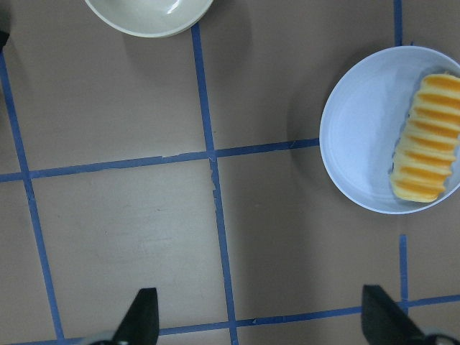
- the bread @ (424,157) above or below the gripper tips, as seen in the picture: above
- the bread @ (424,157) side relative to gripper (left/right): right
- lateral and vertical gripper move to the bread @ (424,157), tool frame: right: 8.2 in, then up: 2.0 in
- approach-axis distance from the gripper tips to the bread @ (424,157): 9.2 in
